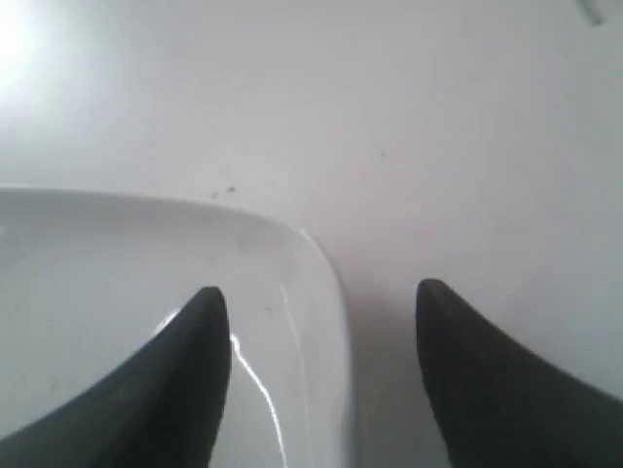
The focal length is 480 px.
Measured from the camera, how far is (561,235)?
157 mm

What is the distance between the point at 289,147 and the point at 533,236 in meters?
0.097

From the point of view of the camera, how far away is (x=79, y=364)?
18.0 centimetres

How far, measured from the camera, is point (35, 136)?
0.239m

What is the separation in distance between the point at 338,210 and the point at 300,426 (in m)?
0.076

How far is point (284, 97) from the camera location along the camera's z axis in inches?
8.19

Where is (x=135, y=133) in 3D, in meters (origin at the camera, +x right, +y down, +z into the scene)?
(-0.081, -0.037, 0.223)

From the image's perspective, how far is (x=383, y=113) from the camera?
19.2 centimetres

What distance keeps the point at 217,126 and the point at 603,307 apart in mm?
159

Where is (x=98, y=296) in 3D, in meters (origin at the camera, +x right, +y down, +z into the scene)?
(-0.082, 0.032, 0.187)

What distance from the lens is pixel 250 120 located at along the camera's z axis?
0.683 feet

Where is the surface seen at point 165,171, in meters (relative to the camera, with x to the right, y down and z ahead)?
(-0.063, -0.018, 0.210)

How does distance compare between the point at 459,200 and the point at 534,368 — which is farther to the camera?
the point at 459,200

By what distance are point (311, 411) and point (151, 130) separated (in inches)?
5.57

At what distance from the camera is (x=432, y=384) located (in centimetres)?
10.6

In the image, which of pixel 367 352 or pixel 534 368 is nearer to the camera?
pixel 534 368

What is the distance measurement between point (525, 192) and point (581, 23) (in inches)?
2.91

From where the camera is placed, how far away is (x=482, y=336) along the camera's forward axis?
88 mm

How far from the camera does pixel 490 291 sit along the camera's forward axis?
156mm

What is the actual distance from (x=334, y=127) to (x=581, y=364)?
0.389ft
